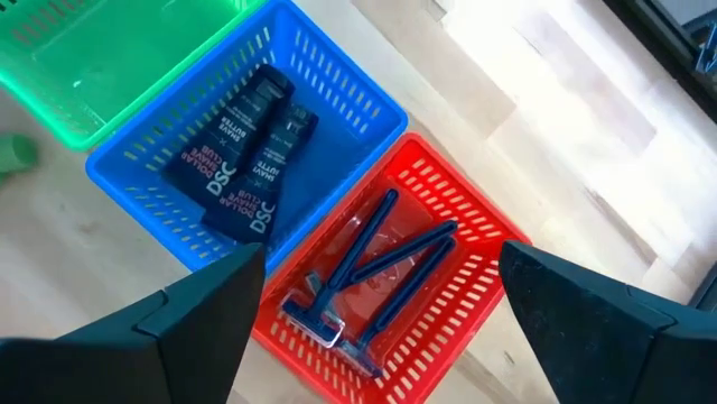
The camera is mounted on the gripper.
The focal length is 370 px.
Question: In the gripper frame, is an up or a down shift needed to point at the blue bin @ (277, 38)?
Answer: Up.

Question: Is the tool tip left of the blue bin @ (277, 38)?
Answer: No.

